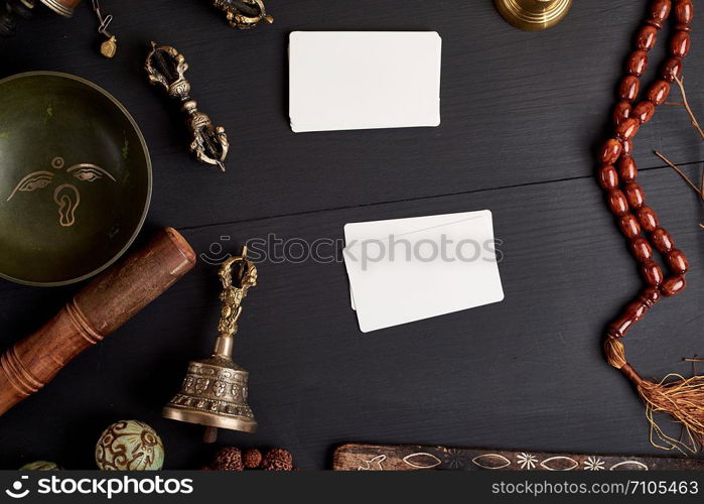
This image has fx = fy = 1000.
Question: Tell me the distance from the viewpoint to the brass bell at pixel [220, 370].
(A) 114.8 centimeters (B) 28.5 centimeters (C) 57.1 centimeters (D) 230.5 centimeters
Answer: C

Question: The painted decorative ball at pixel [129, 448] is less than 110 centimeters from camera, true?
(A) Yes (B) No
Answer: A

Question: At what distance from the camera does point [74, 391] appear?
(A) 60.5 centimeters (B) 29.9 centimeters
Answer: A

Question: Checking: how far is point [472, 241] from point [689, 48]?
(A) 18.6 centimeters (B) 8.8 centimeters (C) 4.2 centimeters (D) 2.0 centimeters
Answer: A

